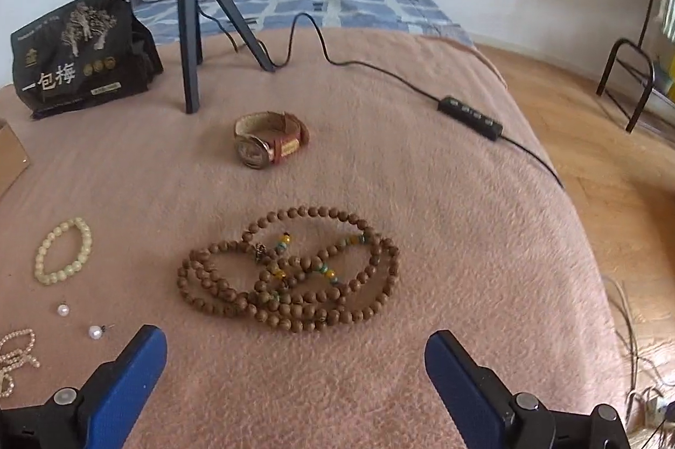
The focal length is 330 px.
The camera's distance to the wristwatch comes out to 24 cm.
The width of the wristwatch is 6 cm.
